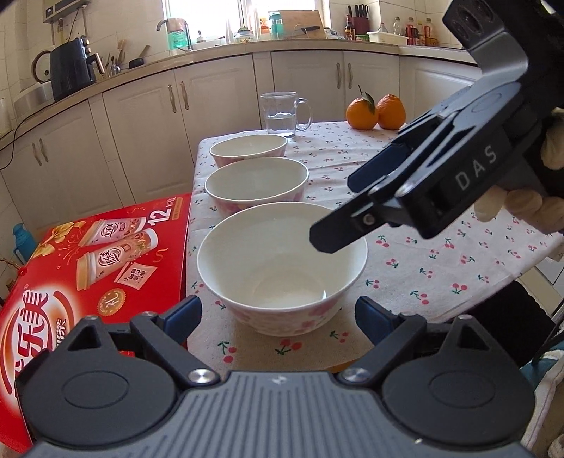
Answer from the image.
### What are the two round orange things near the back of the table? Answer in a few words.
Oranges, one with a leaf

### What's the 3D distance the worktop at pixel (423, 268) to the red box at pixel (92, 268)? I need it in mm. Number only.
394

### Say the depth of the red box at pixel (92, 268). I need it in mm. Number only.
291

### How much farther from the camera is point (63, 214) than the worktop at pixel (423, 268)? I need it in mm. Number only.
955

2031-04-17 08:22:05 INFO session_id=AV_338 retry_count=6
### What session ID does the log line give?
The session ID in the log line is AV_338.

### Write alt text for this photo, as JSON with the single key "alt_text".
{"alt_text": "Three bowls in a row on a table in a kitchen, with black robot grippers in the foreground"}

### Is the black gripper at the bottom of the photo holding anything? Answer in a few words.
No, nothing that can be seen

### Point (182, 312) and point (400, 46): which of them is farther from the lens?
point (400, 46)

